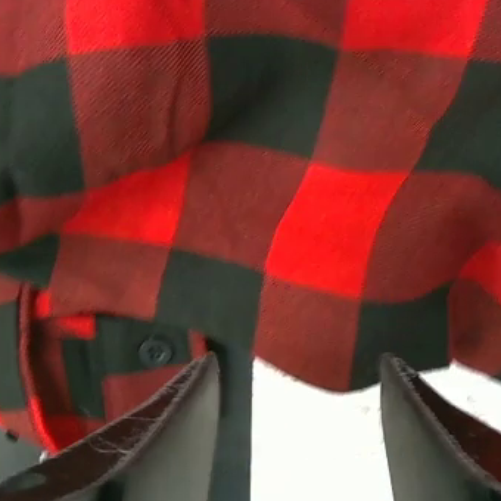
Operator: Which of the image's two halves, right or left, should you print if you want the dark button near (155,351) out of the print?
Robot: right
Operator: With the gripper at the image centre, which of its sides is more likely to bump the dark button near (155,351), right or left?
Robot: left
